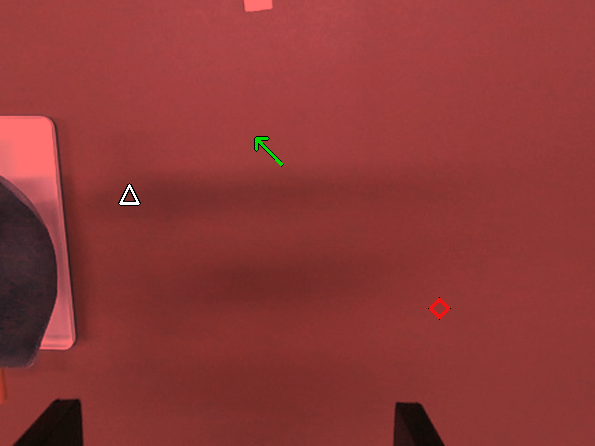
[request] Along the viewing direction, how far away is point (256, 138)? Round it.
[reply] 0.49 m
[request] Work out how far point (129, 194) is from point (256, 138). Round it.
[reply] 0.13 m
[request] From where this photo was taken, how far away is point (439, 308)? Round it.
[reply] 0.54 m
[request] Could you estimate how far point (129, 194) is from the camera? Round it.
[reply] 0.50 m
